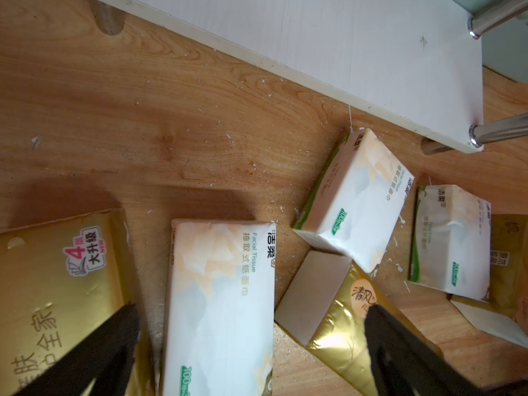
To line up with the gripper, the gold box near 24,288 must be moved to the right in this image.
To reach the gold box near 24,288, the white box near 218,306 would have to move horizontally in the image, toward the left.
